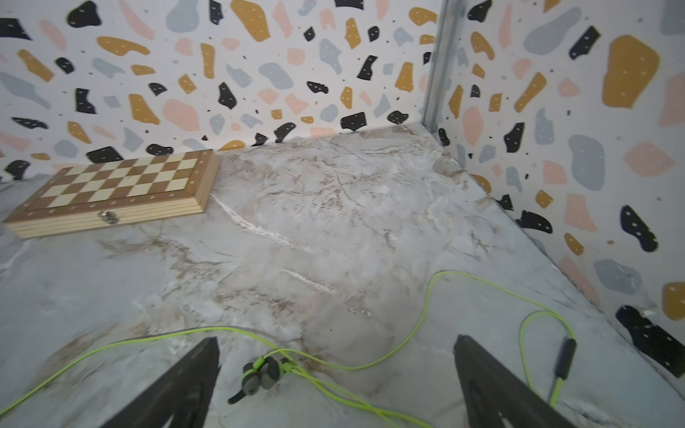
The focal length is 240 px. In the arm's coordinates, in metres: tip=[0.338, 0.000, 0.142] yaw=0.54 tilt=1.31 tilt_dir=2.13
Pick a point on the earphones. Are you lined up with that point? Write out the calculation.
Earphones: pixel (262, 375)
Spot straight below the gripper: (347, 421)
Offset right in the picture ≈ -0.070 m
Offset up in the picture ≈ 0.027 m
Picture right, in the arm's axes = (cos(yaw), sin(yaw)) = (cos(0.54), sin(0.54)) = (0.858, 0.514)
Picture up, in the arm's axes = (-sin(yaw), cos(yaw)) = (-0.514, 0.858)
Move = offset right × picture right + offset up × picture up = -0.070 × (0.858, 0.514) + 0.027 × (-0.514, 0.858) = (-0.074, -0.013) m
Goal = tip + move = (0.338, 0.000) + (-0.074, -0.013) = (0.264, -0.013) m
Length of the move = √((-0.074)² + (-0.013)²) = 0.075 m
Lined up (within 0.02 m)? 0.075 ≥ 0.02, so no
